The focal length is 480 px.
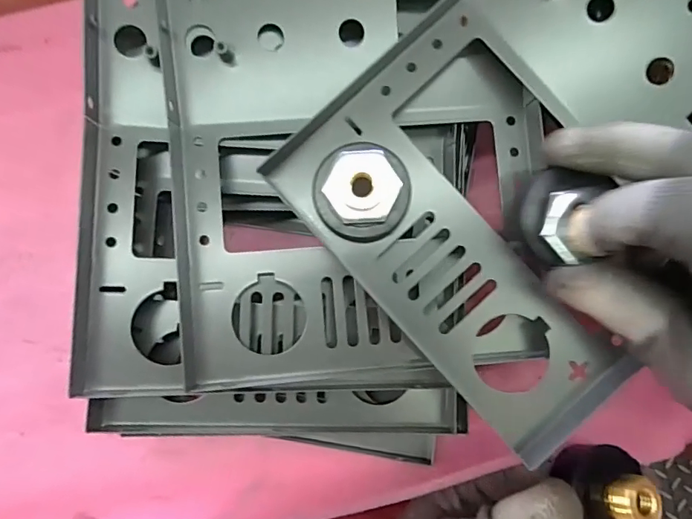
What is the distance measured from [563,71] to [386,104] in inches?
2.85

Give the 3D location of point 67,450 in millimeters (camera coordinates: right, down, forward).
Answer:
(-146, 101, 261)

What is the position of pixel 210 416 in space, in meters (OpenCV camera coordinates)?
(-0.060, 0.069, 0.217)

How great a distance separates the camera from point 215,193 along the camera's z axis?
208mm

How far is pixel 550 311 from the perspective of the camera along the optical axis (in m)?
0.187

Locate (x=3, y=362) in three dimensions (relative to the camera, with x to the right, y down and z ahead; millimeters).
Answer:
(-188, 57, 275)

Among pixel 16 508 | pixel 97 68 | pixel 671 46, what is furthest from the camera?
pixel 16 508

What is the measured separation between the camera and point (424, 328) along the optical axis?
0.191 metres

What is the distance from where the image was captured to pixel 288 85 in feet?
0.690

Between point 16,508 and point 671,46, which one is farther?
point 16,508

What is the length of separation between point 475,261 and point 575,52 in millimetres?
93

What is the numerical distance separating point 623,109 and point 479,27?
2.62 inches

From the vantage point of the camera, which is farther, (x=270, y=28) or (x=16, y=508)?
(x=16, y=508)

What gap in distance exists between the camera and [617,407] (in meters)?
0.230

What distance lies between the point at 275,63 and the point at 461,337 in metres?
0.140

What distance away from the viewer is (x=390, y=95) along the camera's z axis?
19.5 centimetres

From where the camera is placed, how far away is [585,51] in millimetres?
189

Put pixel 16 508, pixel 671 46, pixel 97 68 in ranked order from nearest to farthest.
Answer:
pixel 671 46 < pixel 97 68 < pixel 16 508

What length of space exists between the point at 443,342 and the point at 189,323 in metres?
0.103

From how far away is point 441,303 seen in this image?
0.627ft

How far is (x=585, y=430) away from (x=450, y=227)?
129 mm

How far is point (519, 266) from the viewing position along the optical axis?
18.9cm
